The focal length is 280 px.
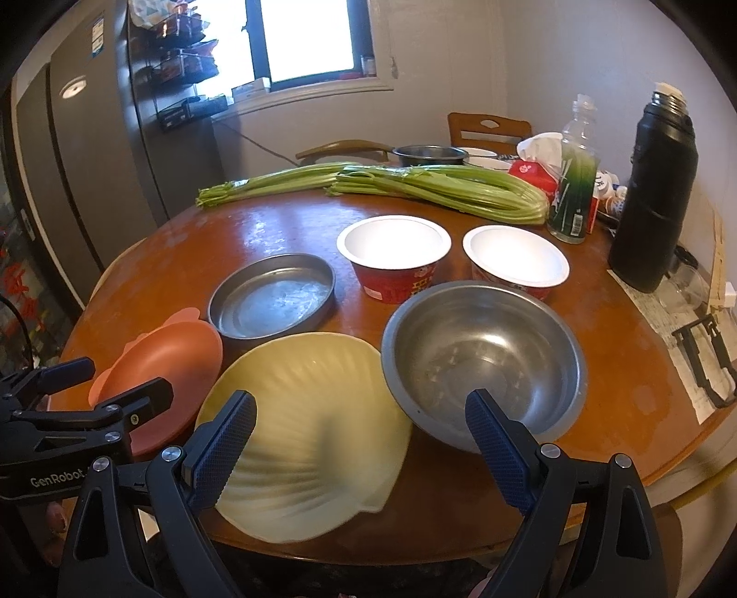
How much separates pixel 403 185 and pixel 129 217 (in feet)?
3.27

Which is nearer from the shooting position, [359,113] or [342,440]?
[342,440]

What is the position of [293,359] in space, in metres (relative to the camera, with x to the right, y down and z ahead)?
(-0.054, 0.035, 0.213)

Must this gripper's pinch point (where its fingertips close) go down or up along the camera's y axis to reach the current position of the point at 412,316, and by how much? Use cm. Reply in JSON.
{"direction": "up", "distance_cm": 3.5}

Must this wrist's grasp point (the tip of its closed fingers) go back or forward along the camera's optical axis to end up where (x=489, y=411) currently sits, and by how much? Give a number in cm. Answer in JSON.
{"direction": "back", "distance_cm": 4.0}

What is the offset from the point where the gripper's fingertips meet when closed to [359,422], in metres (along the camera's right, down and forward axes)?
(-0.004, 0.036, 0.050)

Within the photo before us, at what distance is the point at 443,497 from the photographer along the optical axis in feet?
0.47

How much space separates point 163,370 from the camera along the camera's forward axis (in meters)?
0.22

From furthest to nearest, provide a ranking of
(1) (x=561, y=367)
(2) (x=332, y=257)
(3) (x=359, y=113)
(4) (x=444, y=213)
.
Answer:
(3) (x=359, y=113), (4) (x=444, y=213), (2) (x=332, y=257), (1) (x=561, y=367)

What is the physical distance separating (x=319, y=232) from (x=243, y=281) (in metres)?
0.15

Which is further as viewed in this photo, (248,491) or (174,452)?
(248,491)

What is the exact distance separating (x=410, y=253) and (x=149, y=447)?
11.75 inches

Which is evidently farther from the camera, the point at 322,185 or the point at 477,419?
the point at 322,185

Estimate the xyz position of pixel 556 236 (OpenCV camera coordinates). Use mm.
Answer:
(300, -121, 356)

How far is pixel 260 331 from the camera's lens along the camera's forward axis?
0.26 m

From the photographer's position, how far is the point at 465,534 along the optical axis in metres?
0.12

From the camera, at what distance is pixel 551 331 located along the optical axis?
0.19 m

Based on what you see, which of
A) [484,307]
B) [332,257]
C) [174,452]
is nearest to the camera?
[174,452]

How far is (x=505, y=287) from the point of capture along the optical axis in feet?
0.70

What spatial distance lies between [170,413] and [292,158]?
1.43 meters

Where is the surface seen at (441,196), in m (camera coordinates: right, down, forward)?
(0.126, -0.194, 0.425)

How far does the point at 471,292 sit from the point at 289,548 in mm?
229

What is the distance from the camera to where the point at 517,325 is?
208 mm

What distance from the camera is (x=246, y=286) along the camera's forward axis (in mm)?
316

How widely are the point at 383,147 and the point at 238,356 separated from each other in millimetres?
1239

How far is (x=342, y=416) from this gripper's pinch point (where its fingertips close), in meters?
0.07

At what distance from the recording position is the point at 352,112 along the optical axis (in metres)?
1.13
